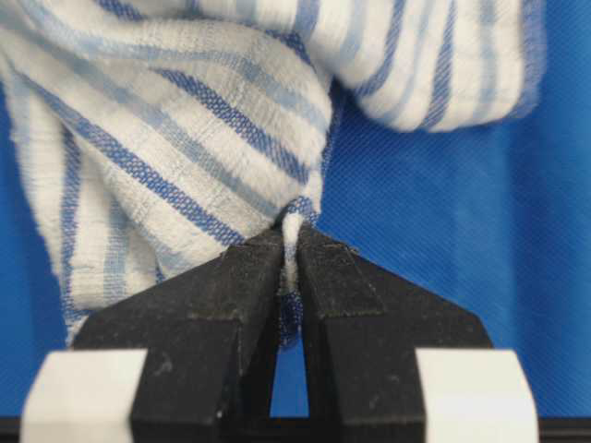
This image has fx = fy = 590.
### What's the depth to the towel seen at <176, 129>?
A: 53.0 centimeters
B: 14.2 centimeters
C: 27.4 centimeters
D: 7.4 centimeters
B

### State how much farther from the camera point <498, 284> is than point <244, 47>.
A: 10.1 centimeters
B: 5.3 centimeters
B

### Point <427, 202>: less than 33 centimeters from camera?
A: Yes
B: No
A

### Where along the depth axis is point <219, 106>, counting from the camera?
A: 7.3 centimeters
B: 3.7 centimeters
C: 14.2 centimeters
C

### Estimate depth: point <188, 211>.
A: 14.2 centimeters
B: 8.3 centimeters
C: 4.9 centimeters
A

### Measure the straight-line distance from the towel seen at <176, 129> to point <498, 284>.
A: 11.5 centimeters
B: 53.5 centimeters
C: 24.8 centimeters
A

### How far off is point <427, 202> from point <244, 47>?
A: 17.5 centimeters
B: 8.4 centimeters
B

